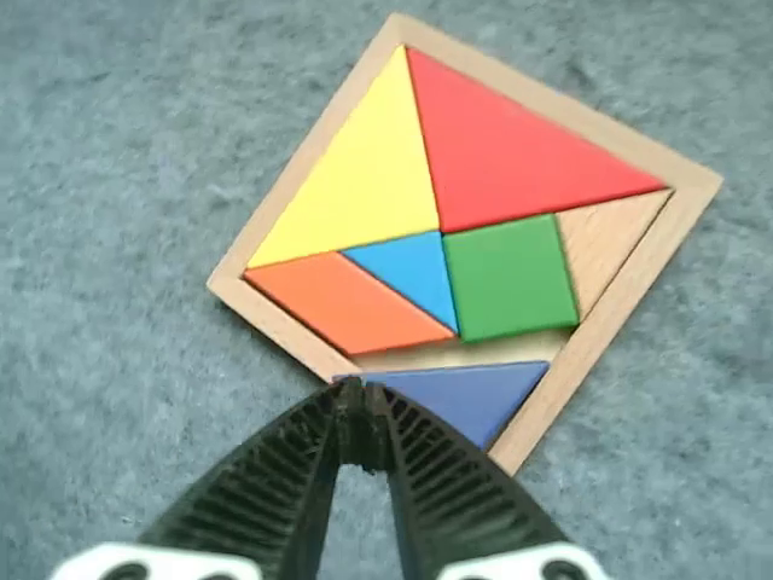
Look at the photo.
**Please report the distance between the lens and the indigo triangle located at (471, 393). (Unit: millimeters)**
About 167 mm.

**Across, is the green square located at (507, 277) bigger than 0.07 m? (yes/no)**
No.

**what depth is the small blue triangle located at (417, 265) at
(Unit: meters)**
About 0.173 m.

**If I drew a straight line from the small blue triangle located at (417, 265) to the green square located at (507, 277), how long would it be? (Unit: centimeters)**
About 2.9 cm.

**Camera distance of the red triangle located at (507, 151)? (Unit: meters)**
About 0.173 m.

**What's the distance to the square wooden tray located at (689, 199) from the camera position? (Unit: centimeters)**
About 16.0 cm.

